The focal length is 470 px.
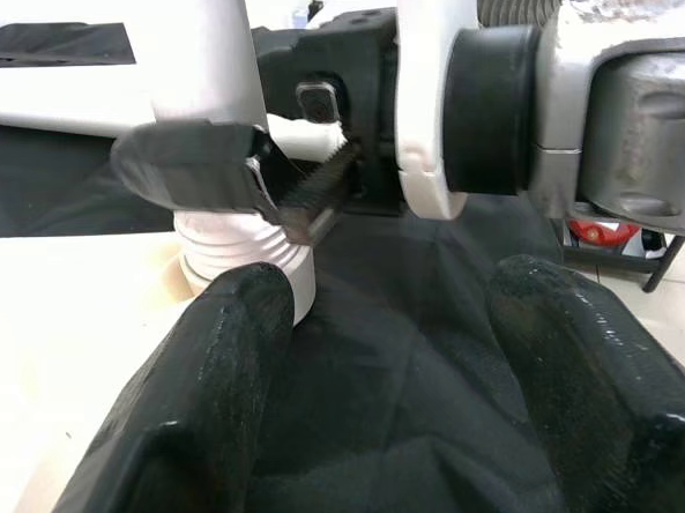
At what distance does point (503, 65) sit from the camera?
10.2 cm

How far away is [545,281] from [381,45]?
0.069 meters

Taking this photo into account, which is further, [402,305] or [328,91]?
[402,305]

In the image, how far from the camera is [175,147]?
122 millimetres

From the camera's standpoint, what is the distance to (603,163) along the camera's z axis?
0.337ft

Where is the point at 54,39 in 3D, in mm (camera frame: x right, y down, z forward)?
(-267, -201, 431)

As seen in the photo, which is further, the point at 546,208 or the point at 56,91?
the point at 56,91

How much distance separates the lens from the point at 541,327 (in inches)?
3.07

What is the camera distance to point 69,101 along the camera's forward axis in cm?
28.7

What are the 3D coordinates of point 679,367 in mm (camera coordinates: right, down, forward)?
(44, 15, 60)

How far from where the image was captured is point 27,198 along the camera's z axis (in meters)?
0.256

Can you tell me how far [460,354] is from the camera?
0.571 feet

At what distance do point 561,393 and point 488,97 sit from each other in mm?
65

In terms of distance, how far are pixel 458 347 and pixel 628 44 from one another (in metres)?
0.116

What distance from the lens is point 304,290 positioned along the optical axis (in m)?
0.188

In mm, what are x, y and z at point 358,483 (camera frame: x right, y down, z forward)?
(5, 70, 144)

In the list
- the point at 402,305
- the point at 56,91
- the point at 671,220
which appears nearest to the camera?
the point at 671,220

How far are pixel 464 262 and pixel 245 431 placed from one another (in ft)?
0.512

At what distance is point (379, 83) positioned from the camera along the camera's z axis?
11.3 centimetres

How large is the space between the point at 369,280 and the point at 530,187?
3.93 inches

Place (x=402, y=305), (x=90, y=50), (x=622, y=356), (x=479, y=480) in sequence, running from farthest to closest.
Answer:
(x=90, y=50)
(x=402, y=305)
(x=479, y=480)
(x=622, y=356)

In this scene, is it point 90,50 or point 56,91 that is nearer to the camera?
point 56,91

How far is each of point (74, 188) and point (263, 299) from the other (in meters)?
0.225
